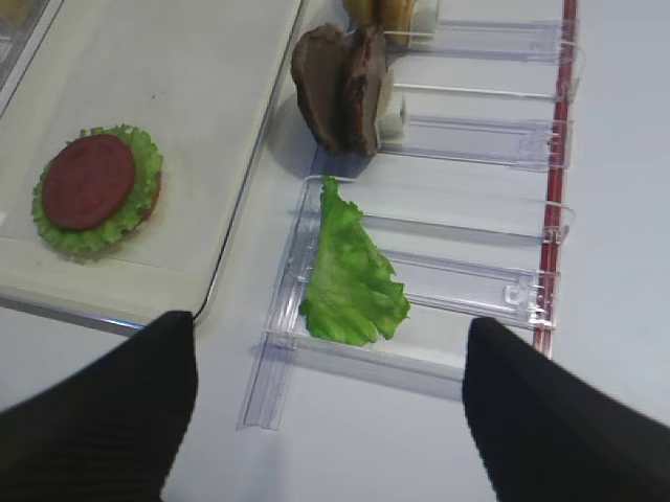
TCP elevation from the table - 0.226 m
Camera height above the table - 0.347 m
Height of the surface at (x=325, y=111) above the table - 0.063 m
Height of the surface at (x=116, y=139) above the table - 0.031 m
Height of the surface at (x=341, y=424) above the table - 0.000 m
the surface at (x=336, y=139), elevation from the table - 0.048 m
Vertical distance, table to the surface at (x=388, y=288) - 0.076 m
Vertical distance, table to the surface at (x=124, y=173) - 0.032 m
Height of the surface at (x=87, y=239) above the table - 0.026 m
